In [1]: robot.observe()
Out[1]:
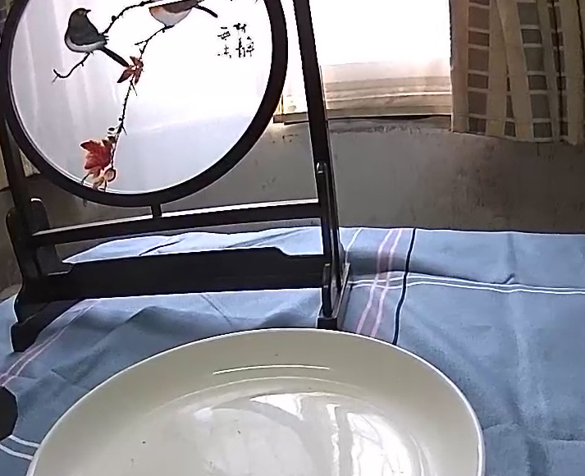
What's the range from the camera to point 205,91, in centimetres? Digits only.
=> 45.4
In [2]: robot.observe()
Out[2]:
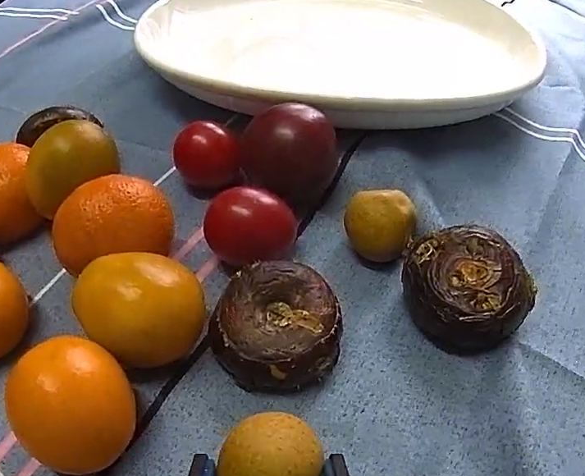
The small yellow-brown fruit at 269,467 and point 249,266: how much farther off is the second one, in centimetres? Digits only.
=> 5.7
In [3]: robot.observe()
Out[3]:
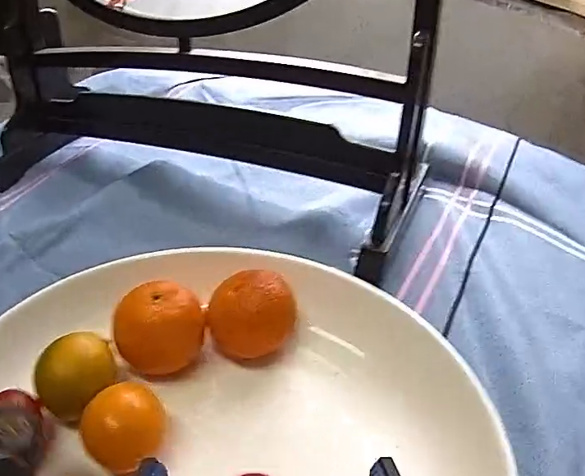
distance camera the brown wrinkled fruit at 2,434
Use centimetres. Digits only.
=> 15.5
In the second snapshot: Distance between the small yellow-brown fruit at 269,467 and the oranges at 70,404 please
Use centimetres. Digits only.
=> 5.3
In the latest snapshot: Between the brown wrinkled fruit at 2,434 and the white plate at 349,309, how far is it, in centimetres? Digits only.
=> 16.7
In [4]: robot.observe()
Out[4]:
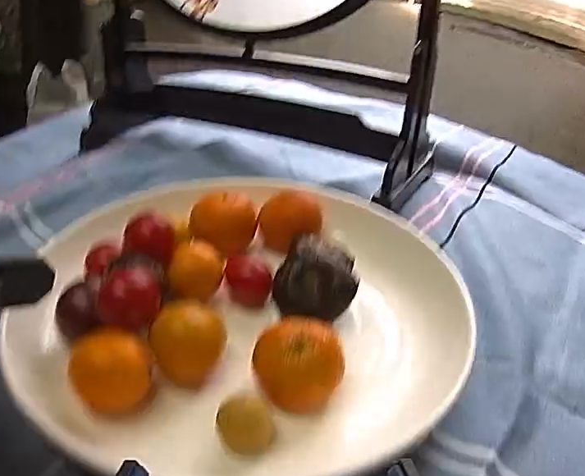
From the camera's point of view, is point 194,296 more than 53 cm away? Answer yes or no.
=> no
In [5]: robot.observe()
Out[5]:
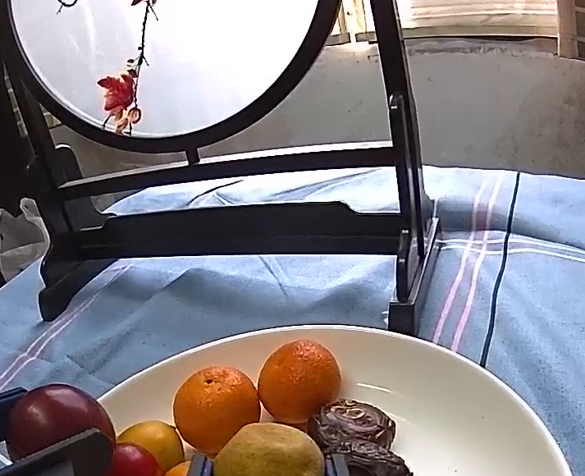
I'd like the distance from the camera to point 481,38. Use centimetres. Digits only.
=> 88.5
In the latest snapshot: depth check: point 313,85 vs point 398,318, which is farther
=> point 313,85
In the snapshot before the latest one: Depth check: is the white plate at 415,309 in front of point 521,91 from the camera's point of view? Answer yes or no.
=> yes
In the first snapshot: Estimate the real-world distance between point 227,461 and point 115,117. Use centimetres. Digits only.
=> 34.5
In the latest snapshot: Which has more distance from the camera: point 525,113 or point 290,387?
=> point 525,113
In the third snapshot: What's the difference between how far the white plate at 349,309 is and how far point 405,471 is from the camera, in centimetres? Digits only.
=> 5.3
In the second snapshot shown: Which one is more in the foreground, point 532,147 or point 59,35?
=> point 532,147
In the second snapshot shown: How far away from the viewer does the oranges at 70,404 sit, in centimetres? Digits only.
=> 11.4
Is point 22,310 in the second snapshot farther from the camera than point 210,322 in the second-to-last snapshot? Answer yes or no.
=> no
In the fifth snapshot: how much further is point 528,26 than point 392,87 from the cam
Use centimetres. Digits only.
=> 50.5
